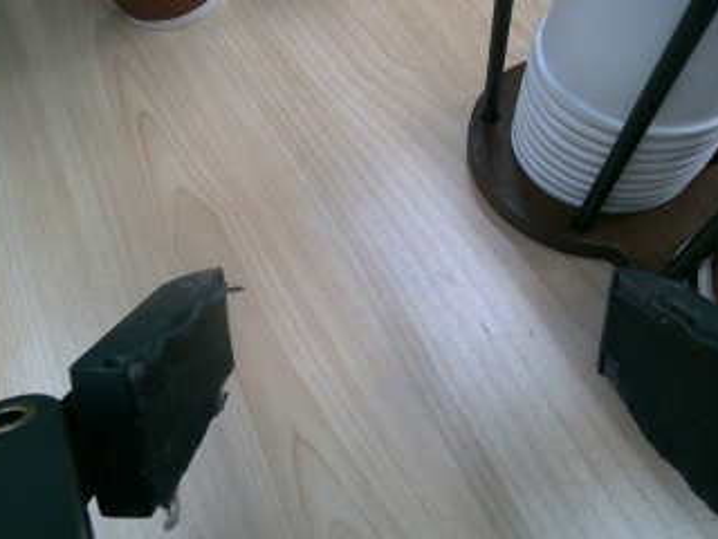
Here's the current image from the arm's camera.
<question>What distance is point (647, 288) from the camera at?</question>
<answer>~81 millimetres.</answer>
<question>Pick the farther one: the dark holder located at (622, 232) or point (187, 423).</question>
<answer>The dark holder located at (622, 232).</answer>
<question>Point (182, 245) or point (7, 37): which one is nearer the camera?</question>
<answer>Point (182, 245).</answer>
<question>Please verify whether the lens is less than 80 millimetres from point (544, 55).</question>
<answer>No.</answer>
<question>Does the camera see point (263, 441) at a greater distance than point (30, 156)?</question>
<answer>No.</answer>
